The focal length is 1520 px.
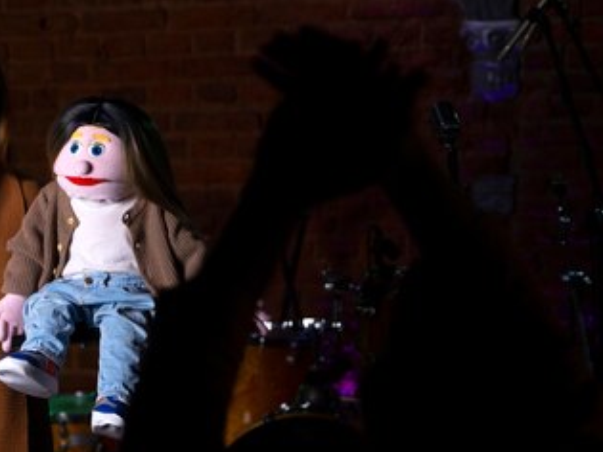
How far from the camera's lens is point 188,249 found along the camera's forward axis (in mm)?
3388

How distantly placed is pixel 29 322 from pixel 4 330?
9 centimetres

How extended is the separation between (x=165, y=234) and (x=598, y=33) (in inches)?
127

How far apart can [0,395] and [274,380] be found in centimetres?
216

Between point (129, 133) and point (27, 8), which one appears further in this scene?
point (27, 8)

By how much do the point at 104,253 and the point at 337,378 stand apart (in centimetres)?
169

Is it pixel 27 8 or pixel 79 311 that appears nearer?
pixel 79 311

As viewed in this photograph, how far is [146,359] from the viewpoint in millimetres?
1280

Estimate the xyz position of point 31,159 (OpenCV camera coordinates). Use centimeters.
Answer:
(-113, -28, 632)

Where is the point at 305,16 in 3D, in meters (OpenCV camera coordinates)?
(0.01, -0.85, 6.21)

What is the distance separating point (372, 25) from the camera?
244 inches

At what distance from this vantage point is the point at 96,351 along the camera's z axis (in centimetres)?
612

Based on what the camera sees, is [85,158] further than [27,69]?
No

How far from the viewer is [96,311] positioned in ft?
11.1

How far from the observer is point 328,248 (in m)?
6.21

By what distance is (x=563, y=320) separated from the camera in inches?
240

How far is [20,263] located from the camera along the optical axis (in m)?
3.27

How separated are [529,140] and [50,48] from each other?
6.58 ft

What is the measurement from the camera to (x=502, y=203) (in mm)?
6172

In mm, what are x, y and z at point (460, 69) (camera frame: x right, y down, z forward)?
(635, -625, 6180)

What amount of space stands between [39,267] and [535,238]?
3.23 meters
